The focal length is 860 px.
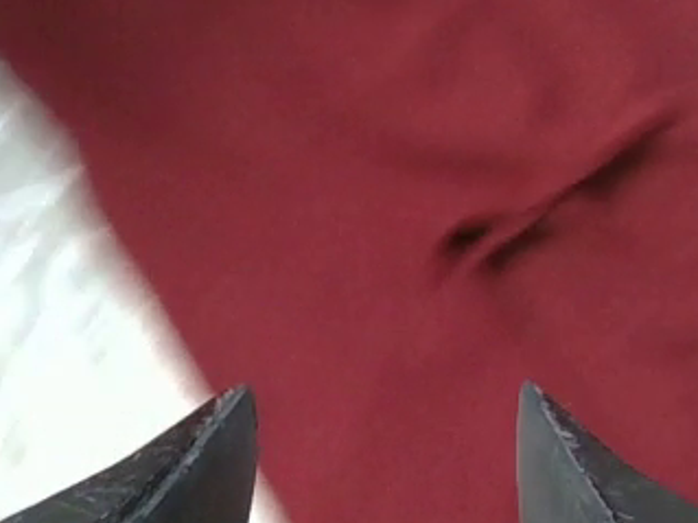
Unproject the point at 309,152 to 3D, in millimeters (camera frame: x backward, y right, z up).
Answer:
(-330, -14, 41)

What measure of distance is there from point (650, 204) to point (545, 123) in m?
0.045

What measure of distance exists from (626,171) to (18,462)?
0.285 m

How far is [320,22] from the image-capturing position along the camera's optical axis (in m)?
0.332

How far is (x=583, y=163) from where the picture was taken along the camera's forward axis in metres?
0.277

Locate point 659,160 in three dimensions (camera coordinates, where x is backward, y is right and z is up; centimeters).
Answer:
(-27.3, 10.0, 3.2)

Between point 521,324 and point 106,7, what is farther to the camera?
point 106,7

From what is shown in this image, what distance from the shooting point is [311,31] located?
1.093 feet

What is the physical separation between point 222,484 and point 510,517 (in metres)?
0.187

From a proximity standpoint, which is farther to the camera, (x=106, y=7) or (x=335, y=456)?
(x=106, y=7)

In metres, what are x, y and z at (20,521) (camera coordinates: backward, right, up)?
(-0.091, -0.034, -0.027)

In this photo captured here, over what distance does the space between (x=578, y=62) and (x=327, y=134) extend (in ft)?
0.316

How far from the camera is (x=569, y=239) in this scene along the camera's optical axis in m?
0.286

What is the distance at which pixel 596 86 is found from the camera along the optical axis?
283 mm

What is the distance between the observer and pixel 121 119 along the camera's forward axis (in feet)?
1.195

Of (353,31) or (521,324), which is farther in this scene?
(353,31)

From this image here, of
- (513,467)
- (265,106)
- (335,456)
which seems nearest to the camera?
(513,467)

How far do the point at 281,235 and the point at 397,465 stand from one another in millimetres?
97

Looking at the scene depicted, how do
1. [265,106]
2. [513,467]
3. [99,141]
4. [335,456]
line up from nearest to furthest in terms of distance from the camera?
[513,467], [335,456], [265,106], [99,141]

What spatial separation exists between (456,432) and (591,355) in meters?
0.055

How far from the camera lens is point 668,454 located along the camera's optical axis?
0.268 m

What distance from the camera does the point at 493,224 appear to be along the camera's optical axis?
11.50 inches

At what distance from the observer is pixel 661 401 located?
10.63 inches
